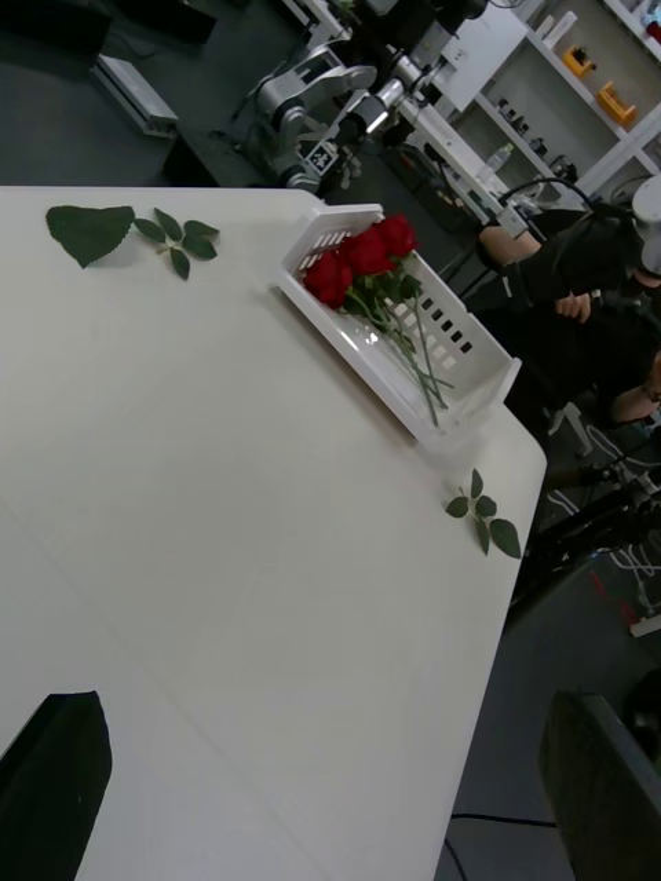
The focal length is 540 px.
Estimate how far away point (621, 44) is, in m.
4.338
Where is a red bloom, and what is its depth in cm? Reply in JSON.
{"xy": [368, 252], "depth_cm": 78.7}
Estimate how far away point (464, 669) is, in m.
0.567
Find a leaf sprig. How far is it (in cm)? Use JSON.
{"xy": [482, 512], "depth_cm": 76.2}
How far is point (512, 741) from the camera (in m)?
1.648
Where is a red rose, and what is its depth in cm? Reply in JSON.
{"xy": [329, 280], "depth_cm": 76.5}
